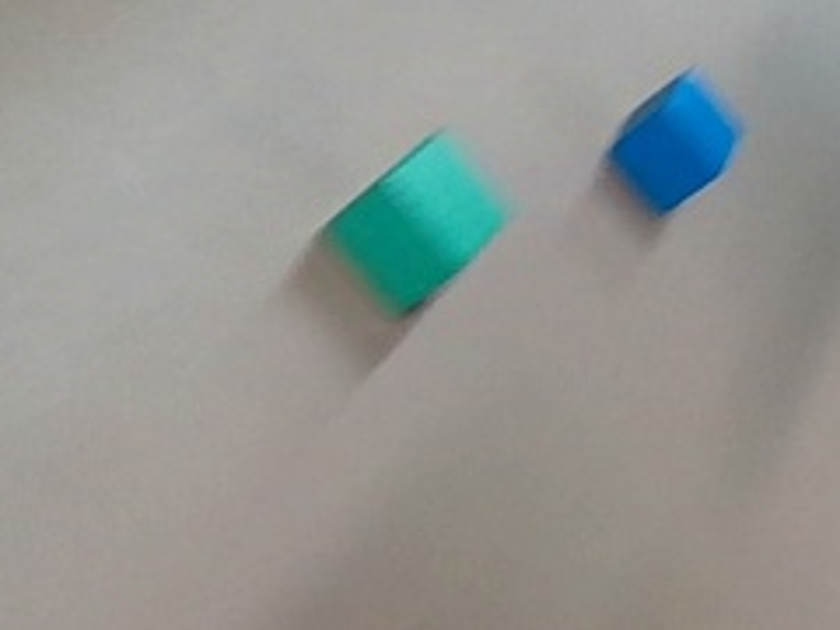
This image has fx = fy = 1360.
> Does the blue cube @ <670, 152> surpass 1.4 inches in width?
Yes.
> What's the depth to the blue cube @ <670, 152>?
29.7 inches.
